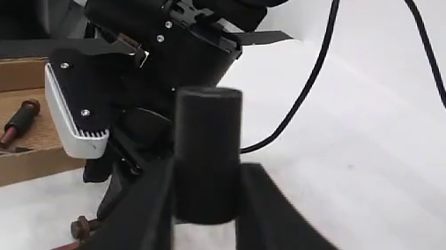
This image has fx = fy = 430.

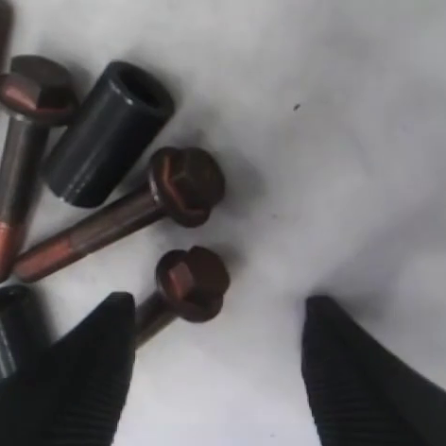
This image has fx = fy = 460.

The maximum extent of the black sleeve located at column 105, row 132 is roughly 3.7cm.
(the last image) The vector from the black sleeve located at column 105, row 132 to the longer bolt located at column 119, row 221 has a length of 2.5cm.
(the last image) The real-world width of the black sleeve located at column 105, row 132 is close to 1.7cm.
